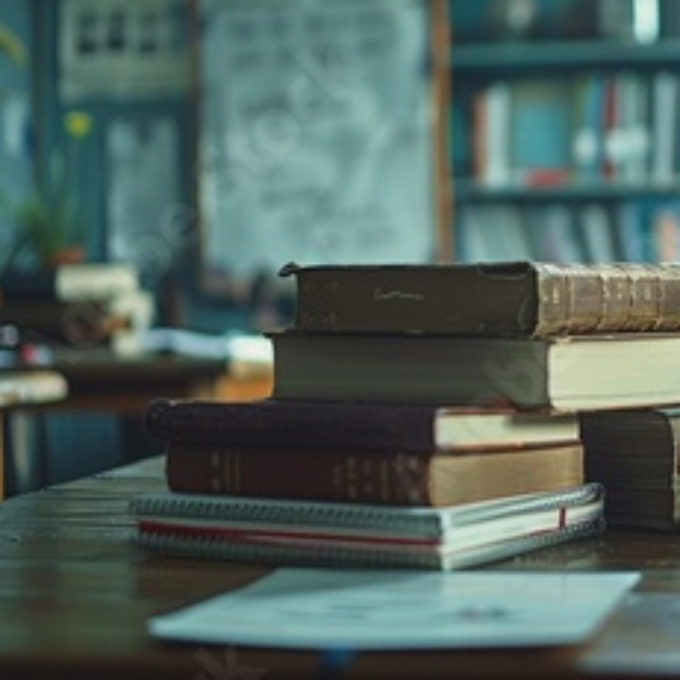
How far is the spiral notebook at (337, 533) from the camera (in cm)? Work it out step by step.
Endpoints: (131, 536), (602, 525)
Real size ≈ 30.3 cm
Apparent size = √((602 - 131)² + (536 - 525)²) = 471 px
Focal length ≈ 1930 px
Depth = focal length · real size / apparent size = 1930 · 30.3 / 471 = 124.2 cm
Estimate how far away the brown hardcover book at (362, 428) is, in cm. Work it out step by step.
Endpoints: (146, 420), (579, 433)
Real size ≈ 27.9 cm
Apparent size = √((579 - 146)² + (433 - 420)²) = 433 px
Depth = focal length · real size / apparent size = 1930 · 27.9 / 433 = 124.4 cm
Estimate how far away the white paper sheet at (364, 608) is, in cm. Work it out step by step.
Endpoints: (155, 617), (604, 621)
Real size ≈ 24.2 cm
Apparent size = √((604 - 155)² + (621 - 617)²) = 449 px
Depth = focal length · real size / apparent size = 1930 · 24.2 / 449 = 104.0 cm
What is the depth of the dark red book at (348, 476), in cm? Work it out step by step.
Endpoints: (166, 473), (584, 473)
Real size ≈ 26.9 cm
Apparent size = 584 - 166 = 418 px
Depth = focal length · real size / apparent size = 1930 · 26.9 / 418 = 124.2 cm
